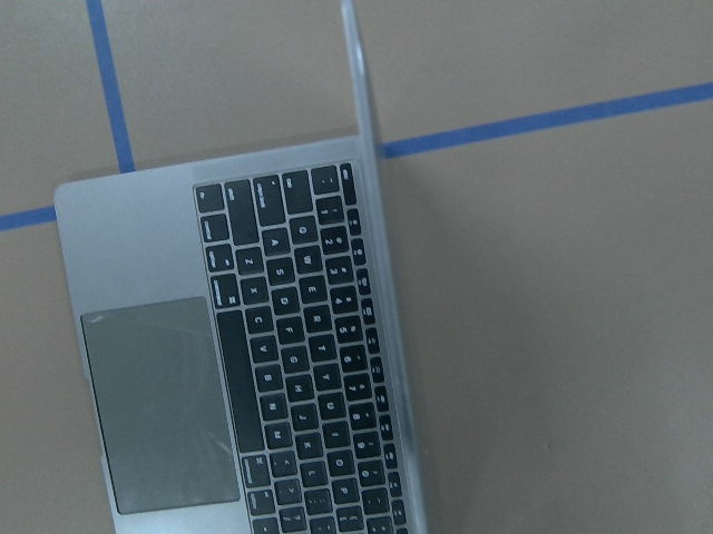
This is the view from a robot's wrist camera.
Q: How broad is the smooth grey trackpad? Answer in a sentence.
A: The smooth grey trackpad is roughly 8.5 centimetres across.
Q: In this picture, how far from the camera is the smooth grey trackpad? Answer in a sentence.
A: The smooth grey trackpad has a depth from the camera of 34.5 centimetres.
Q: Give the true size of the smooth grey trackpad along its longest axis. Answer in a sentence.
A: The maximum extent of the smooth grey trackpad is roughly 13.8 centimetres.
